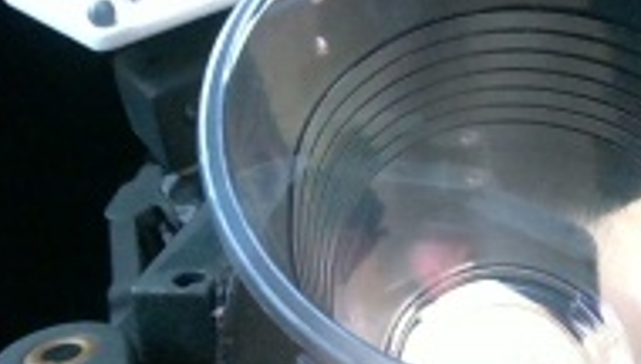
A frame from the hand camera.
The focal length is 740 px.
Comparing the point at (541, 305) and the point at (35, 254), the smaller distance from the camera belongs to the point at (541, 305).
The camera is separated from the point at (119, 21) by 8 inches.
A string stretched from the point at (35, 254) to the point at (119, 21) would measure 34 inches.
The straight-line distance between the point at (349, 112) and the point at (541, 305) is 3 inches.
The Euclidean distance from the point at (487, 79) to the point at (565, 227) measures 2 inches.
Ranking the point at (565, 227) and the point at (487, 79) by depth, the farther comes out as the point at (565, 227).
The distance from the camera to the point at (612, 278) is 6 inches.
